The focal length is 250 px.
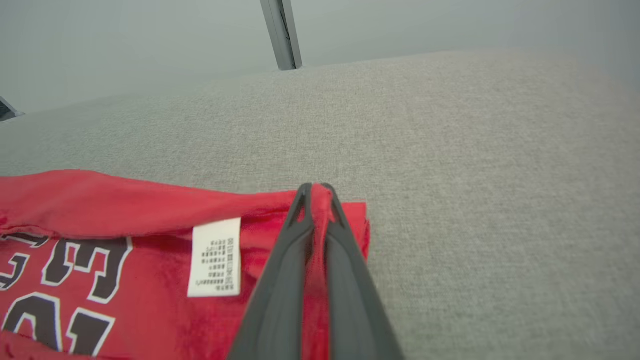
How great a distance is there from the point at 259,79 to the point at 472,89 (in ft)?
0.812

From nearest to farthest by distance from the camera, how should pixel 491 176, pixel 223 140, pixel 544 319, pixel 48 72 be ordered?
pixel 544 319 < pixel 491 176 < pixel 223 140 < pixel 48 72

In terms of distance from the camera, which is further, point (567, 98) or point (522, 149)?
point (567, 98)

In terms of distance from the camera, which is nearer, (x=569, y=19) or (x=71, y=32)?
(x=569, y=19)

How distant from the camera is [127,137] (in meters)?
0.255

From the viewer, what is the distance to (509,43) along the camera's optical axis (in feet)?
1.682

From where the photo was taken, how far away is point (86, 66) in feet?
2.118

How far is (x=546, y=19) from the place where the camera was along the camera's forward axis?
0.470m

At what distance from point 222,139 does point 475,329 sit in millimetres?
223

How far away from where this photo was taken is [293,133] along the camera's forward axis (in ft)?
0.706

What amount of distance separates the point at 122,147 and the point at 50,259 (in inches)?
4.83

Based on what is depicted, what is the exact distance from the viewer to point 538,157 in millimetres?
163

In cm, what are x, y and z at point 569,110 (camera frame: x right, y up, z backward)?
(21.1, 5.6, -19.4)

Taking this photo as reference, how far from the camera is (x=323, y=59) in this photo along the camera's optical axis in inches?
23.00

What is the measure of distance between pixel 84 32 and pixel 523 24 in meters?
1.019

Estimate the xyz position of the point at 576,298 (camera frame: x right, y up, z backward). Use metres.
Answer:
(0.122, -0.058, -0.108)

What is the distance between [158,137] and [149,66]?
0.546m

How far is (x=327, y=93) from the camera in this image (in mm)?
260

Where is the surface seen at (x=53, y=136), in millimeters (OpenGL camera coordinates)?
(-340, 52, -297)

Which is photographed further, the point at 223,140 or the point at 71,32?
the point at 71,32

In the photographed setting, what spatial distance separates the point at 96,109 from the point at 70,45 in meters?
0.496

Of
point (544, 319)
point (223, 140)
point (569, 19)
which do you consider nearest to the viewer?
point (544, 319)

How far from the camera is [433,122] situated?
0.202 m
